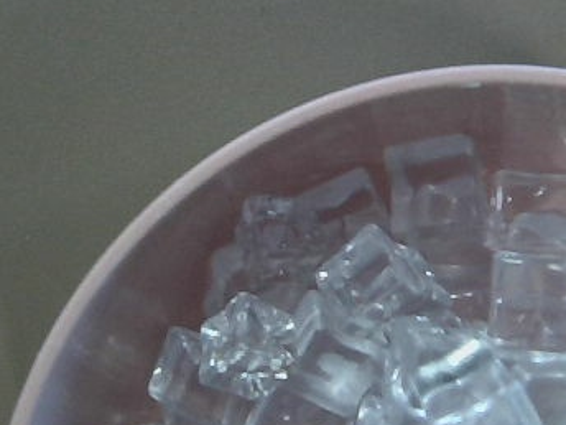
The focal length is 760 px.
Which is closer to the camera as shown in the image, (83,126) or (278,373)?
(278,373)

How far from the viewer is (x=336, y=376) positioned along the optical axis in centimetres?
19.7

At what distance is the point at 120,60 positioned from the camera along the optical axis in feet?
0.789

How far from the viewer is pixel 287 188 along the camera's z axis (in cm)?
19.5

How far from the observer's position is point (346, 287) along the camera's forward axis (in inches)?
7.71

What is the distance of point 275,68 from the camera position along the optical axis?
0.242 m

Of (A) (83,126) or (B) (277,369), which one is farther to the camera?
(A) (83,126)

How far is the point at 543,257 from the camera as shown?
19.8cm

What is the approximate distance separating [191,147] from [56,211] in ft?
0.157

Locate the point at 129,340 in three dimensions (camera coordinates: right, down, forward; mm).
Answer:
(-38, 32, 191)

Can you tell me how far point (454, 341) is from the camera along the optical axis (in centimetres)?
18.3

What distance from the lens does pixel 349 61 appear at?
0.243m

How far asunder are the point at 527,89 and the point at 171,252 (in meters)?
0.086

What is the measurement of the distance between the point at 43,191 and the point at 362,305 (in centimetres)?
11.2

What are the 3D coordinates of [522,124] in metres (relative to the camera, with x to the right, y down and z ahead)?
(0.055, -0.020, 0.175)

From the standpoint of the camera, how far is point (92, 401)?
18.2 centimetres

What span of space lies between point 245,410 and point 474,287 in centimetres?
6.7

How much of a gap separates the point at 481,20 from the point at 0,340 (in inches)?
7.31

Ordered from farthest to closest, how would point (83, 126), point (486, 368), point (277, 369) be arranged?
point (83, 126), point (277, 369), point (486, 368)

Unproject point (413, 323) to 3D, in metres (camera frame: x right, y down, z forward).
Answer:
(0.033, 0.028, 0.193)

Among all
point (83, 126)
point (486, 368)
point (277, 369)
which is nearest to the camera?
point (486, 368)

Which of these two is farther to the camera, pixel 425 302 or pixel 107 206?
pixel 107 206
